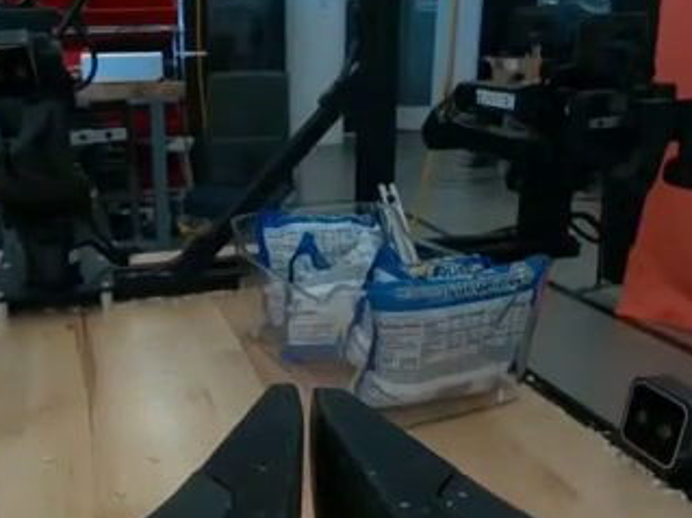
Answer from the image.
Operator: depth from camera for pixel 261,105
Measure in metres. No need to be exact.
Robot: Depth: 3.94 metres.
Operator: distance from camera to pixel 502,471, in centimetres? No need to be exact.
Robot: Depth: 46 centimetres.
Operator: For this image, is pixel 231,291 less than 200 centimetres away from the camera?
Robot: Yes.
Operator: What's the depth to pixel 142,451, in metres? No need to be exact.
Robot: It's 0.45 metres away.
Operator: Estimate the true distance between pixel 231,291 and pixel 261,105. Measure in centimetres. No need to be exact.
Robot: I'd say 329 centimetres.
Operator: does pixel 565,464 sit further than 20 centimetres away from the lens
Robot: Yes.
